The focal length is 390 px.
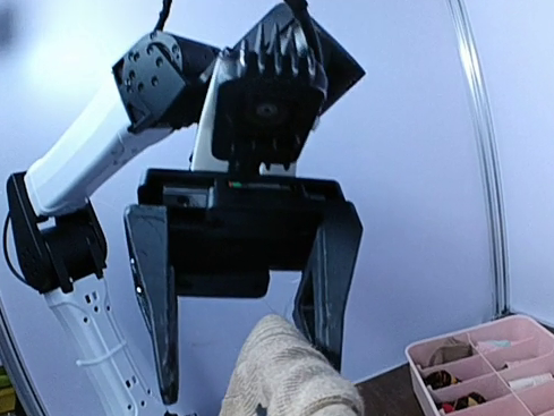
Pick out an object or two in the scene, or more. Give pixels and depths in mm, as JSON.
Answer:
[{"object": "sock", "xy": [308, 401], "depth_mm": 71}, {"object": "tray", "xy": [523, 413], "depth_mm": 364}]

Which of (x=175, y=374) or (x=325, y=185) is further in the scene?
(x=325, y=185)

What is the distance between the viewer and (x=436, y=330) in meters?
0.756

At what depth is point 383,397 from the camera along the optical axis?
583 mm

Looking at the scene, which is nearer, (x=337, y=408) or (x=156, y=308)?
(x=337, y=408)

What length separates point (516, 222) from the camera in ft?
2.383

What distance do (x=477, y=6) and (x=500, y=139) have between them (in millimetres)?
304

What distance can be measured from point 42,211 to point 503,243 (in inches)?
34.11

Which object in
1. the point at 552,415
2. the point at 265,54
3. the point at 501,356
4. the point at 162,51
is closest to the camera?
the point at 265,54

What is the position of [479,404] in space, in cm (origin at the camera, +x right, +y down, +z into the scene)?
(27.5, 26.9, 42.7)

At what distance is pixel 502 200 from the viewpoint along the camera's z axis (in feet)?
2.479

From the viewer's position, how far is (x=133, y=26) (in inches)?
22.36

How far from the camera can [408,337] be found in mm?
736

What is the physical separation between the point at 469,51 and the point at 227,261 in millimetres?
791

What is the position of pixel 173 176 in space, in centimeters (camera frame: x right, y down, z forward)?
(-4.8, -1.5, 17.6)

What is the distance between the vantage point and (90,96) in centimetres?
55.8

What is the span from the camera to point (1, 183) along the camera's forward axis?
0.527 meters

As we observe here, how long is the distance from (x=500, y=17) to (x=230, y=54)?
0.780 meters
